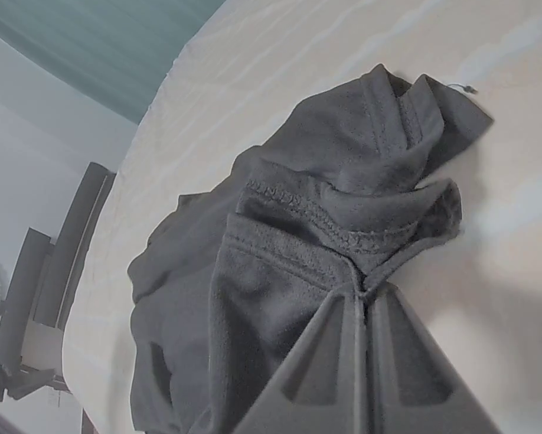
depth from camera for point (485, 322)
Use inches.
Looks like 3.6 inches.
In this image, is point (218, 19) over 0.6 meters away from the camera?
yes
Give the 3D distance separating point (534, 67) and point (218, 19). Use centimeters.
They're about 108.0 centimeters apart.
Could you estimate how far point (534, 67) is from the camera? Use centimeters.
Approximately 8.8 centimeters.
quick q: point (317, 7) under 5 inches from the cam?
no
